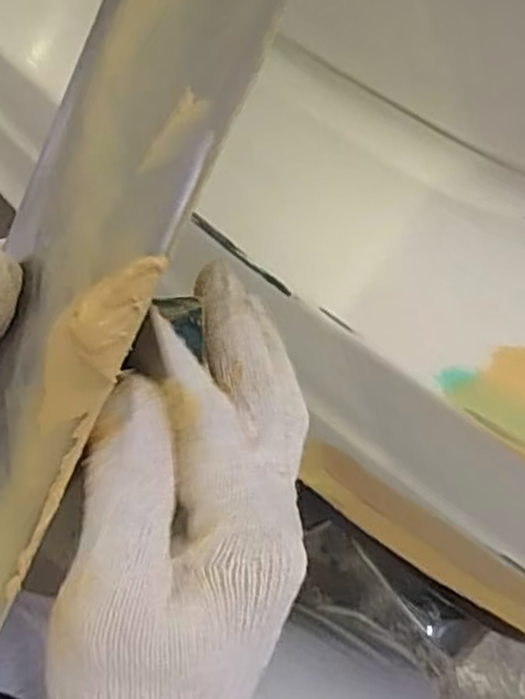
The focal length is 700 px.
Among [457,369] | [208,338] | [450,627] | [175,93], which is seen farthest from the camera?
[450,627]

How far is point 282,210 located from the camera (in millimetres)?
339

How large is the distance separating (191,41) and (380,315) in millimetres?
171

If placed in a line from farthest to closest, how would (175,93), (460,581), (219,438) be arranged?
1. (460,581)
2. (219,438)
3. (175,93)

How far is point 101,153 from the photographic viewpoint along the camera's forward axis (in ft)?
0.742

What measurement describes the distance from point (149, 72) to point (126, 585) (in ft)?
0.505

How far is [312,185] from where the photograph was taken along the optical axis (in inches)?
13.08

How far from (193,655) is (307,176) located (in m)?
0.211

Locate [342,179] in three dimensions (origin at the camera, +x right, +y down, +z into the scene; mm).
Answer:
(37, -82, 327)

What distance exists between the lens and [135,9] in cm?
22.0

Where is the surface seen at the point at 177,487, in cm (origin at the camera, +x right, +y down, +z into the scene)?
(-2.7, 4.1, 22.9)

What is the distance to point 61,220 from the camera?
0.240 meters

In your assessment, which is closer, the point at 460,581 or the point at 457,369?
the point at 457,369

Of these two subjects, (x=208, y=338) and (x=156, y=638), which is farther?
(x=208, y=338)

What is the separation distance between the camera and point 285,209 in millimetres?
339

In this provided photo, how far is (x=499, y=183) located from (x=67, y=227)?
0.627ft

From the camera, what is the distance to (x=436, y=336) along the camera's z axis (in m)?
0.325

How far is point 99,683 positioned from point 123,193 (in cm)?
14.2

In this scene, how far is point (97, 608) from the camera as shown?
21.1 cm

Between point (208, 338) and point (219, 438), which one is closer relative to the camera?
point (219, 438)

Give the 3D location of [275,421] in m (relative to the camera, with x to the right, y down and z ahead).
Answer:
(0.004, 0.023, 0.260)

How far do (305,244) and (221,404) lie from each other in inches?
5.02

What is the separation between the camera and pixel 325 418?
395 millimetres
